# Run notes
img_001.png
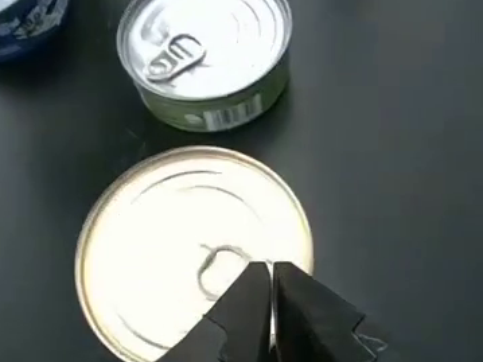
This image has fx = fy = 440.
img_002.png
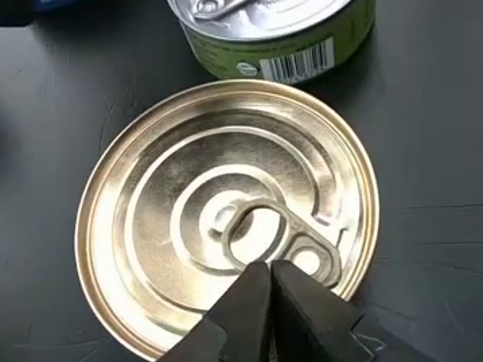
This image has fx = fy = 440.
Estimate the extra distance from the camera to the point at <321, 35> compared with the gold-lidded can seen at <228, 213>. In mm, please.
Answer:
32
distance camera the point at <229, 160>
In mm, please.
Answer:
131
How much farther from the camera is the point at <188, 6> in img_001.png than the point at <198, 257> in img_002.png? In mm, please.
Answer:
104
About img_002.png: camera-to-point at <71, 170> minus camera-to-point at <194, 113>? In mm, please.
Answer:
57
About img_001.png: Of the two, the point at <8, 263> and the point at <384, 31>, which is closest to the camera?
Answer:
point at <8, 263>
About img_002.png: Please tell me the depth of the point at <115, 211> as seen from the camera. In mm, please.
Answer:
127
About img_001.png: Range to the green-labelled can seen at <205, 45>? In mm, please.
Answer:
214
